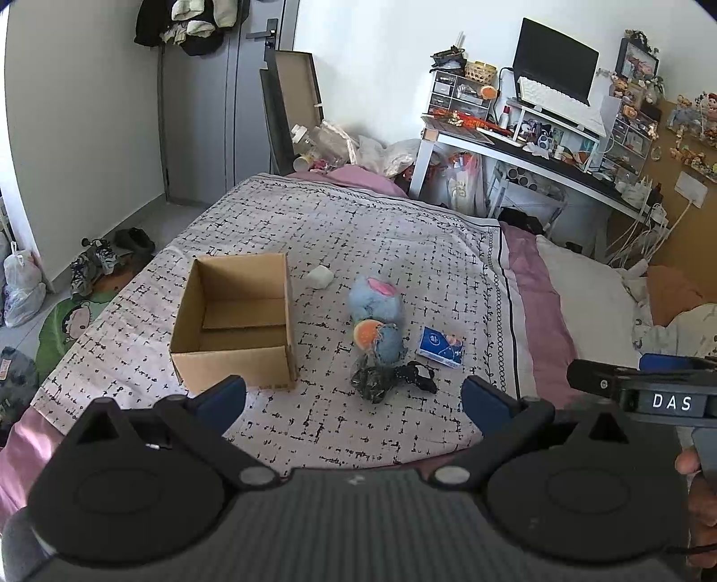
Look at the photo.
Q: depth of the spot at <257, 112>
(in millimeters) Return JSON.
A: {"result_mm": 1334}
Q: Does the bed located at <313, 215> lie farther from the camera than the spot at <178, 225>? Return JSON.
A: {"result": false}
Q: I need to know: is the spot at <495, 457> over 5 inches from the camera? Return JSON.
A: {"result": false}
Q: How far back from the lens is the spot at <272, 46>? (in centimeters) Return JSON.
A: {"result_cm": 110.9}
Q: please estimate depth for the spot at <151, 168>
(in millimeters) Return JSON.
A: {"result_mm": 1508}
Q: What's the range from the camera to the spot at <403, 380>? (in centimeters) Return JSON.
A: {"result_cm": 45.9}
